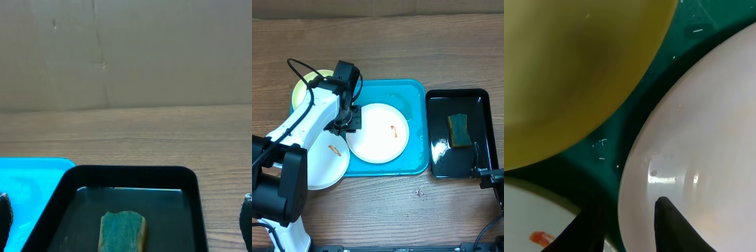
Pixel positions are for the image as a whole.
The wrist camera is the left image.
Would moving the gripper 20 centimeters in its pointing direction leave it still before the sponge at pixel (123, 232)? no
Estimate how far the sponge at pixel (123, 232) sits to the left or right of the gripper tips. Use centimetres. left: 0.2
